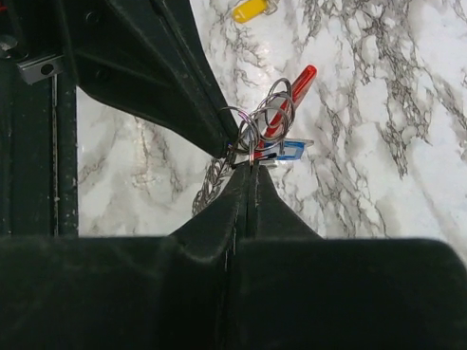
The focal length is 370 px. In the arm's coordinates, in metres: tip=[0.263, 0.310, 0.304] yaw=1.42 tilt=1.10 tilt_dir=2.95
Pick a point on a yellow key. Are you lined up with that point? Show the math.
Yellow key: pixel (256, 6)
Where the gripper would land, going straight down: (243, 199)
Gap right in the image ~ 0.015 m
Gap up in the image ~ 0.240 m
Image right, in the arm's axes = (cos(yaw), sin(yaw)) = (cos(1.42), sin(1.42)) = (0.150, 0.989)
Image up, in the arm's axes = (-sin(yaw), cos(yaw)) = (-0.989, 0.150)
Move = gap right * image right + gap up * image up = 0.015 * (0.150, 0.989) + 0.240 * (-0.989, 0.150) = (-0.235, 0.051) m
New position = tip + move = (0.263, 0.310) + (-0.235, 0.051) = (0.028, 0.361) m
Length of the move = sqrt((-0.235)**2 + 0.051**2) = 0.240 m
Lined up (within 0.02 m)? 0.240 >= 0.02, so no
